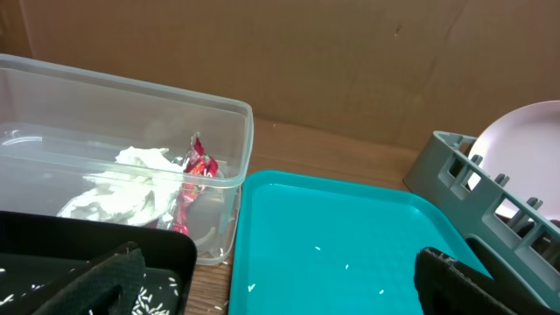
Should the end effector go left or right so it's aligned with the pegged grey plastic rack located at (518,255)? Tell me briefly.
Should be right.
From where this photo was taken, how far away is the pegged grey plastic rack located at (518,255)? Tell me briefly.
About 320 mm.
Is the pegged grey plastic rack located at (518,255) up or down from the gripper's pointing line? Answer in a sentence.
It's down in the gripper's frame.
